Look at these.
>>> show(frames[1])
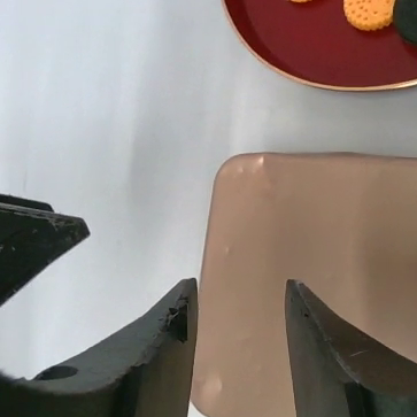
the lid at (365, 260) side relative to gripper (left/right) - right
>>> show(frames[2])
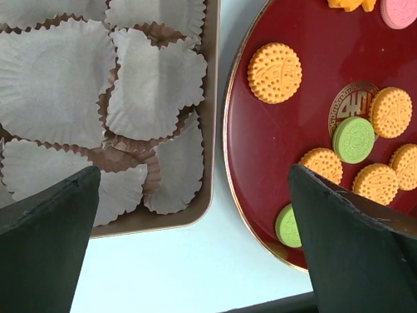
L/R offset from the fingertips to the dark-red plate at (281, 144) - right by 8 centimeters
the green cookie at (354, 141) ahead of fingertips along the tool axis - 11 centimeters
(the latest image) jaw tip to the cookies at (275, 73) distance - 14 centimeters
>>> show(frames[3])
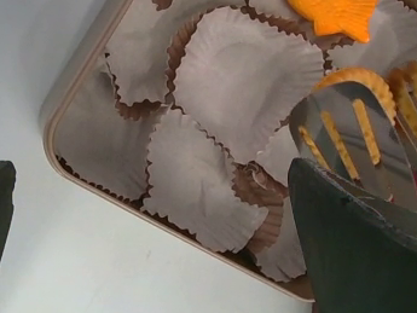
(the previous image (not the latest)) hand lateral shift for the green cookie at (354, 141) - right by 15 centimeters
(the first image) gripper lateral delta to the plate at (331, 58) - right by 7 centimeters
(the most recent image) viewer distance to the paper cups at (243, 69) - 28 centimeters
